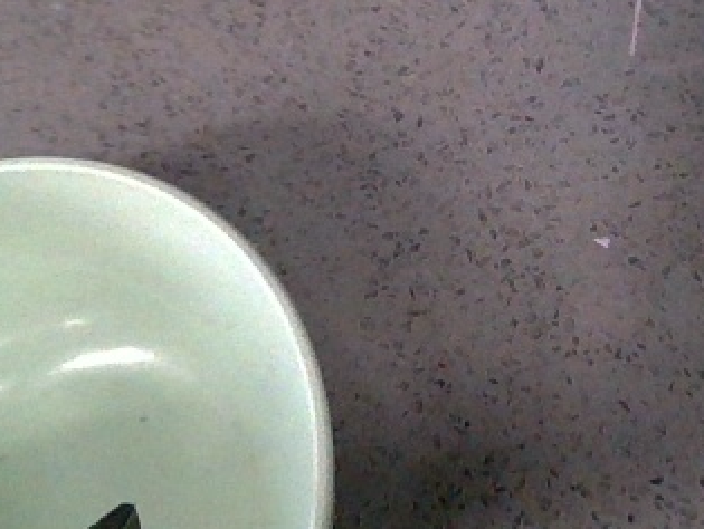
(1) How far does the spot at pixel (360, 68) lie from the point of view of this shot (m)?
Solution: About 0.23 m from the camera.
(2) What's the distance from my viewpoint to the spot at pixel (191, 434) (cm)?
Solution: Somewhere near 20 cm.
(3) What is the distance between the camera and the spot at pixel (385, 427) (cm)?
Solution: The camera is 19 cm from the spot at pixel (385, 427).
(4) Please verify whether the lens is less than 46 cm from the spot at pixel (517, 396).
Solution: Yep
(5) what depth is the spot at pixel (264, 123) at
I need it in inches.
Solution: Close to 9 in.
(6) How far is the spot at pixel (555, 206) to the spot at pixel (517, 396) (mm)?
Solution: approx 47 mm
